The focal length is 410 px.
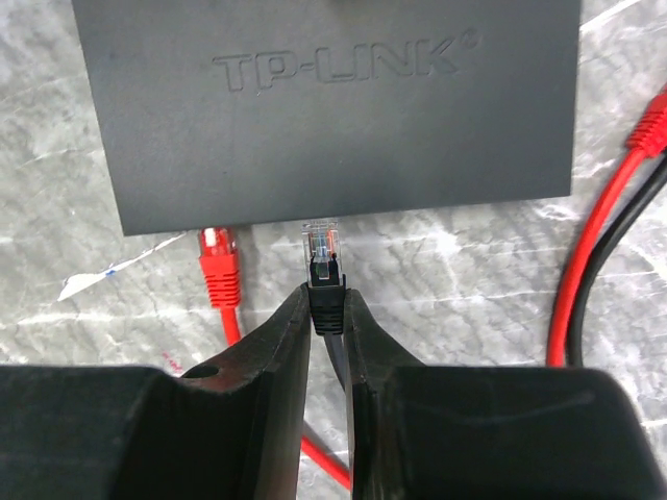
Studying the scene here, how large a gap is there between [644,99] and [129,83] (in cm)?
19.0

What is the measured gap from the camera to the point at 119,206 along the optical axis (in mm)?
139

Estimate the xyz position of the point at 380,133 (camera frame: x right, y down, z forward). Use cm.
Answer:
(1.3, -3.8, 13.7)

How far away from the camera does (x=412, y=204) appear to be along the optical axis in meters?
0.14

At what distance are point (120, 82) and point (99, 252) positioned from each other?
74 millimetres

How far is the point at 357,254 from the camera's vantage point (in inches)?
6.81

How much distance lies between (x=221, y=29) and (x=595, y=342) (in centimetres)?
20.0

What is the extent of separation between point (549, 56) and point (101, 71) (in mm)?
144

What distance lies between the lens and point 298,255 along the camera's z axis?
0.565 ft

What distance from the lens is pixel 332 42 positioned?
0.424ft

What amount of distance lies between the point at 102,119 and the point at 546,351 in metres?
0.20

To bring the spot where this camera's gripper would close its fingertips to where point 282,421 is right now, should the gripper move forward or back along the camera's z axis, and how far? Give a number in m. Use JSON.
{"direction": "back", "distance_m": 0.069}

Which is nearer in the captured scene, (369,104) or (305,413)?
(369,104)

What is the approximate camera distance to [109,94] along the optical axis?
130 mm

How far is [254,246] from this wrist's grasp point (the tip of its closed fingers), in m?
0.04

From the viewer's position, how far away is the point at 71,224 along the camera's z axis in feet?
0.54

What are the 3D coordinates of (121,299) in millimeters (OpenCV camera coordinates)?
(-94, 22, 175)

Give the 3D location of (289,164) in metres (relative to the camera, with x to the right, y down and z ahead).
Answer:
(-0.018, -0.028, 0.138)

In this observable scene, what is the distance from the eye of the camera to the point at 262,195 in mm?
141

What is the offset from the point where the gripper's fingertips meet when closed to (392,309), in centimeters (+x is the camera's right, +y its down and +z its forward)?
(2.8, 0.9, 3.1)

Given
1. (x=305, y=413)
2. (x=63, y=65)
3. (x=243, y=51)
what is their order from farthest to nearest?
1. (x=305, y=413)
2. (x=63, y=65)
3. (x=243, y=51)

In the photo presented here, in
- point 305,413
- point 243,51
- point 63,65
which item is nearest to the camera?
point 243,51

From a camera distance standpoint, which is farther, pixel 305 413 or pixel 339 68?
pixel 305 413

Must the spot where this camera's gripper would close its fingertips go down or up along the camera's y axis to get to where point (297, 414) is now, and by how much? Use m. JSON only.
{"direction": "down", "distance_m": 0.024}

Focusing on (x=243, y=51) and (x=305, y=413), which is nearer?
(x=243, y=51)

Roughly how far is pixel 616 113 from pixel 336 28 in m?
0.12

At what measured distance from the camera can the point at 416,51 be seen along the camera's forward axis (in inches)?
5.15
